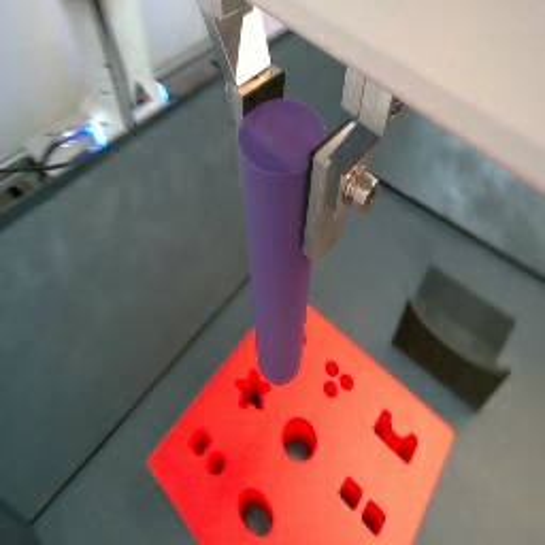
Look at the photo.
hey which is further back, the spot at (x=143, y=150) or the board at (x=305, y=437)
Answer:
Looks like the spot at (x=143, y=150).
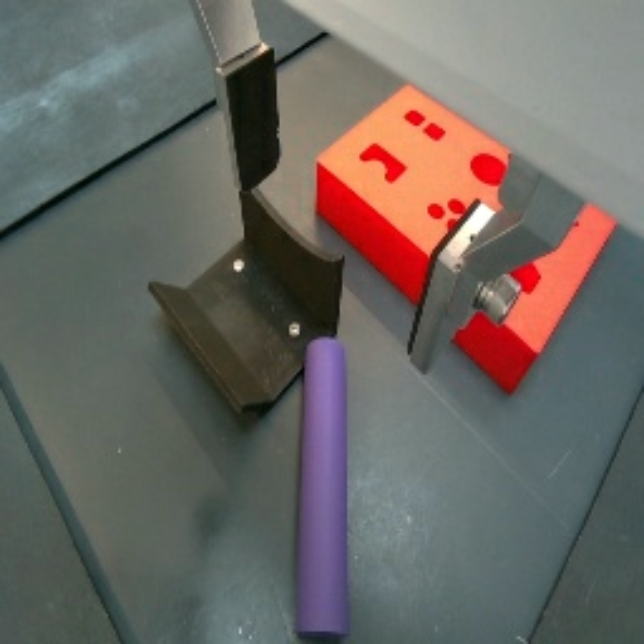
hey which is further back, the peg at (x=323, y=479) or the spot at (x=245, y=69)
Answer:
Looks like the peg at (x=323, y=479).
